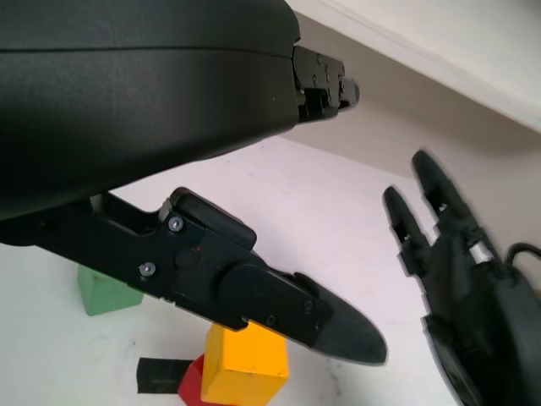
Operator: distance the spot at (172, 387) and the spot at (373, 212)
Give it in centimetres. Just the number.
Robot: 48.7
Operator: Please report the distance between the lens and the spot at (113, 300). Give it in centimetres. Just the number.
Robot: 27.8
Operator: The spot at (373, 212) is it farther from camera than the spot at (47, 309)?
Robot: Yep.
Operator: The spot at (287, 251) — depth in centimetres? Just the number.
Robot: 44.3
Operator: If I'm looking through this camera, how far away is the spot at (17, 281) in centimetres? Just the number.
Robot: 27.5
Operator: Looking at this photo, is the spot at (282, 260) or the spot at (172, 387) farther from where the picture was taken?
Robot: spot at (282, 260)
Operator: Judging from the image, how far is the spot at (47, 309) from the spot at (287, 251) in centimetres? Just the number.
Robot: 27.0
